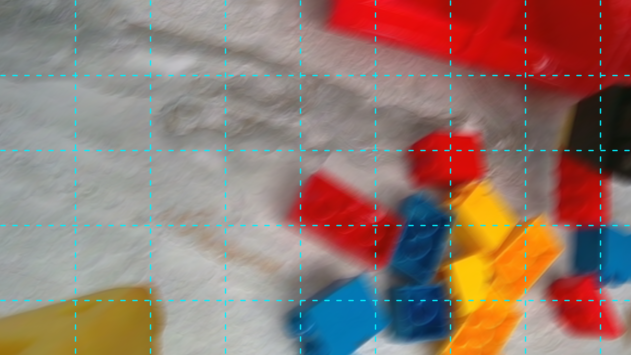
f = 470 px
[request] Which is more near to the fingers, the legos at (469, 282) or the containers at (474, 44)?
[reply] the legos
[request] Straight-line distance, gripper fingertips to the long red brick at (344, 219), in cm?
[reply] roughly 19.0 cm
